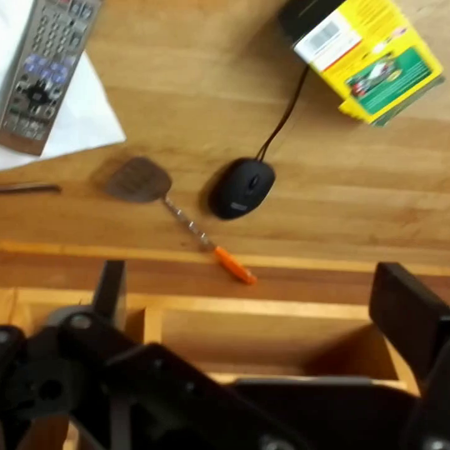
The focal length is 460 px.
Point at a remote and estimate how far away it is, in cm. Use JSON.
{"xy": [39, 94], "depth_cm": 43.2}
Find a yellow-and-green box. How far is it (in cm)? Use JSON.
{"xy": [372, 62], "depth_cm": 39.2}
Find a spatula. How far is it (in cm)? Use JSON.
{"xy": [189, 222], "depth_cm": 62.0}
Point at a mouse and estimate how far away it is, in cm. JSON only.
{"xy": [244, 188], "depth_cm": 54.7}
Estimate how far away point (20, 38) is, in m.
0.399
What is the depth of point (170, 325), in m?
0.543
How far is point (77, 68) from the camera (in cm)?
42.8
